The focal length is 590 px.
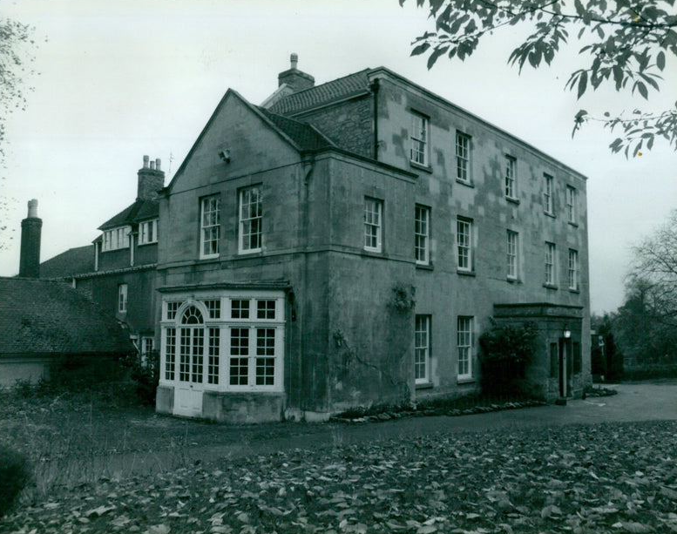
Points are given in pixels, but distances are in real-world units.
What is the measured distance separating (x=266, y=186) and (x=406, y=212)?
4589mm

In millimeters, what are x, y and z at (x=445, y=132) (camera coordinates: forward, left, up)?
(22043, -4033, 5049)

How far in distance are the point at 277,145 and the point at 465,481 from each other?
43.1 feet

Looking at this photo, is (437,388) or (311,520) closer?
(311,520)

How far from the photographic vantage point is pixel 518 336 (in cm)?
2235

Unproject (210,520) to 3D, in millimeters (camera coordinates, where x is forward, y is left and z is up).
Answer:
(5427, 1187, -2349)

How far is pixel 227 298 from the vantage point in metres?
16.6

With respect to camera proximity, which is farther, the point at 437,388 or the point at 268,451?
the point at 437,388

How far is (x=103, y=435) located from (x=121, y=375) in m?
11.9

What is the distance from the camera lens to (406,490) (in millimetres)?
6379

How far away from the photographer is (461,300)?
22.2 metres

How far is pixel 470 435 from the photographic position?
39.3 feet

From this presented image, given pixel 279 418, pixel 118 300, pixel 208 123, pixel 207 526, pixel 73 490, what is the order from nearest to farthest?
pixel 207 526, pixel 73 490, pixel 279 418, pixel 208 123, pixel 118 300

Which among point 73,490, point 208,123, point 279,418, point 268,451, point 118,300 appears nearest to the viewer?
point 73,490

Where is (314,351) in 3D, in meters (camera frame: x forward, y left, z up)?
(16.28, 0.65, -2.35)

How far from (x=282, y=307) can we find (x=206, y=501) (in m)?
10.9

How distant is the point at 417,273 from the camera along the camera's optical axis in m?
20.0

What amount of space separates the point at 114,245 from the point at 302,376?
15400mm

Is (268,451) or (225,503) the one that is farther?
(268,451)

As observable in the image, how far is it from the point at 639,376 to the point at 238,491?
29544 mm

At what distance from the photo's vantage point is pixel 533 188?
27.7m

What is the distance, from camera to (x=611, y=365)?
33.1 meters

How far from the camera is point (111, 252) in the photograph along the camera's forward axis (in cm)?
2758
